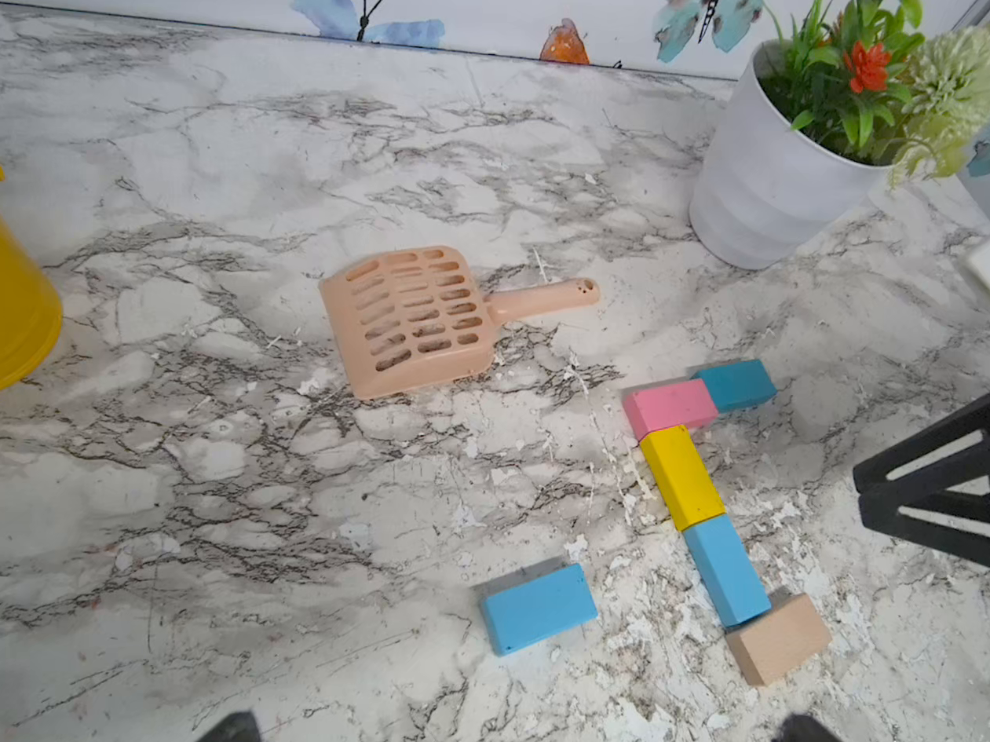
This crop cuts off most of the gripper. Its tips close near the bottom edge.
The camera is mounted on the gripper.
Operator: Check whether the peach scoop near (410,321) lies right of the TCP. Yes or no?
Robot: no
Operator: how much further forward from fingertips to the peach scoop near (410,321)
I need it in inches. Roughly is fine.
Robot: 10
